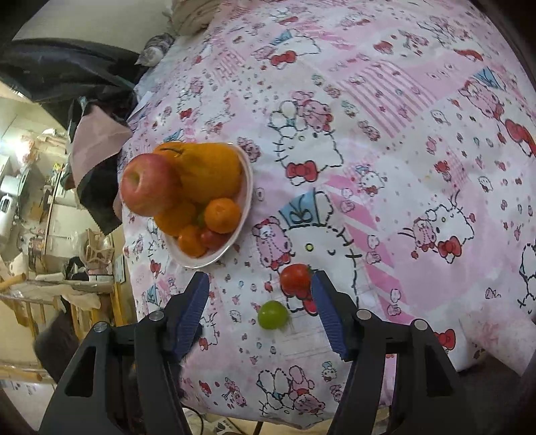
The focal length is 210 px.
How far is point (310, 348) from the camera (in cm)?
18.4
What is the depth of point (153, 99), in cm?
59.5
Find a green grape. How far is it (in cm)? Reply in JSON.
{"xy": [272, 315], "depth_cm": 20.2}
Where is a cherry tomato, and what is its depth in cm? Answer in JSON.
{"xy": [295, 278], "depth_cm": 20.0}
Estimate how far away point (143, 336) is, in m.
0.061
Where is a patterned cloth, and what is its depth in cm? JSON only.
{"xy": [385, 134], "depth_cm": 17.6}
